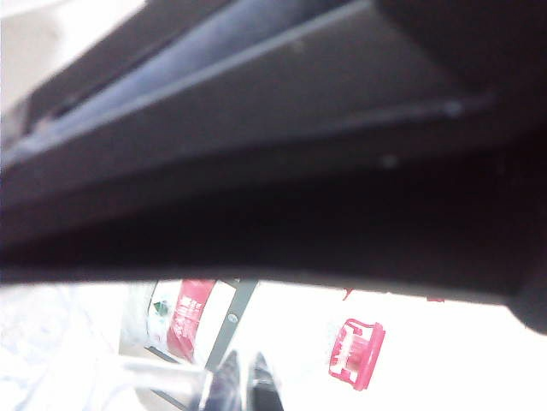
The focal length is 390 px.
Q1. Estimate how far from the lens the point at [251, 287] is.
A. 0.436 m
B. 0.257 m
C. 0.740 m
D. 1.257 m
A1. A. 0.436 m

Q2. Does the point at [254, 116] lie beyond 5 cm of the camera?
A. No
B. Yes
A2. A. No

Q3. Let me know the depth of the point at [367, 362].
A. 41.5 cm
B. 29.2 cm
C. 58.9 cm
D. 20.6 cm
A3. C. 58.9 cm

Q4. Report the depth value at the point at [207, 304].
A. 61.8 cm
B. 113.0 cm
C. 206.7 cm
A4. A. 61.8 cm

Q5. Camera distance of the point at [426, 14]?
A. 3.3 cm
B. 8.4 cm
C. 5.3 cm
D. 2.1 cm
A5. A. 3.3 cm

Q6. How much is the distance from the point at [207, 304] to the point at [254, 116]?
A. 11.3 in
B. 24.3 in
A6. B. 24.3 in

